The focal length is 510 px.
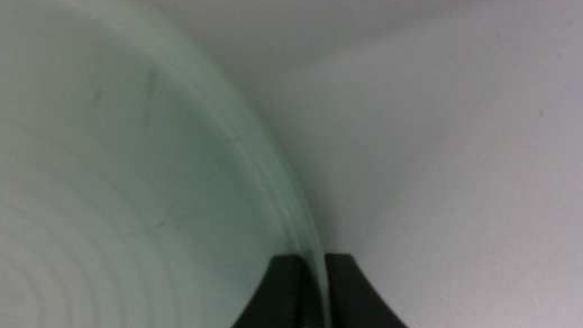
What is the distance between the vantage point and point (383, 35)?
0.125 meters

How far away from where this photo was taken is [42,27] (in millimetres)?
120

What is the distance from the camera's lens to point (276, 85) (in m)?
0.129

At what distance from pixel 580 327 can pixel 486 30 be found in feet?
0.290

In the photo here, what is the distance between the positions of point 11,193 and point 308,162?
7.6 centimetres

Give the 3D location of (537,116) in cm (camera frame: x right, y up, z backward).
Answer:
(6.2, 1.2, -12.9)

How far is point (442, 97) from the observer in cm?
12.9

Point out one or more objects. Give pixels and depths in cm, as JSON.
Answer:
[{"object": "mint green bowl", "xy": [71, 199], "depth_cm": 13.0}]

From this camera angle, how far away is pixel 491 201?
0.446ft

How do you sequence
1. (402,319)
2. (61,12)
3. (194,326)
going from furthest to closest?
(194,326) → (61,12) → (402,319)

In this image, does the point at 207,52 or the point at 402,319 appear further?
the point at 207,52

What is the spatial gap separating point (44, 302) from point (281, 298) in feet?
0.253

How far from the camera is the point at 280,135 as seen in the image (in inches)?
5.22

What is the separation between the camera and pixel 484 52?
0.125m

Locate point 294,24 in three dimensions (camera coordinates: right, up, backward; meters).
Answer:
(0.001, 0.034, -0.124)

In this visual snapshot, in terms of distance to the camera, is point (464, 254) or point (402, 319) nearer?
point (402, 319)

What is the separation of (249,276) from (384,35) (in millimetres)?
71

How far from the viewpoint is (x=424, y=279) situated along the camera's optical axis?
143 millimetres
